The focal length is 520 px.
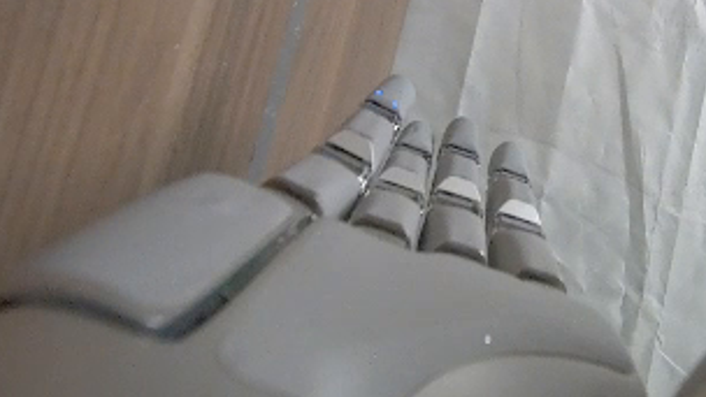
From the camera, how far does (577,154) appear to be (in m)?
0.486

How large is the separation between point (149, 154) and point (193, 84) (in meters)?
0.028

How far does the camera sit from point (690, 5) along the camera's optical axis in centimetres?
44.6

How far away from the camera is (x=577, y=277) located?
19.52 inches

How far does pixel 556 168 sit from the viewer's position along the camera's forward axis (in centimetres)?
49.3

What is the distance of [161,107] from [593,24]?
43.3 cm

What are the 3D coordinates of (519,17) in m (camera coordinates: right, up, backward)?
(0.168, 0.171, -0.492)

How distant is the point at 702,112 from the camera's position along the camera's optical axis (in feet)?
1.481

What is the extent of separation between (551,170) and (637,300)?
0.151 m

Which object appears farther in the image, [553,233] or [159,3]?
[553,233]

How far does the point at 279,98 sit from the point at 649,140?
38.0cm

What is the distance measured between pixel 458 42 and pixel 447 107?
63 mm

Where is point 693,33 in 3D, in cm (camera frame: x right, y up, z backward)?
(34.5, 15.4, -44.7)

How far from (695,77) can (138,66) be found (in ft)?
1.629

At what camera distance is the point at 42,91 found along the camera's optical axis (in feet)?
0.490

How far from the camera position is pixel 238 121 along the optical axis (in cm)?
25.0

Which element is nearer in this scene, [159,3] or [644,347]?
[159,3]

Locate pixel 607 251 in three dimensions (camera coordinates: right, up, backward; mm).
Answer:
(256, -53, -486)

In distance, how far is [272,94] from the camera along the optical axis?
0.905 feet

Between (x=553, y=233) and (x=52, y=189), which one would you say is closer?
(x=52, y=189)

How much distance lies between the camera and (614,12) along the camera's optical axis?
0.466 m
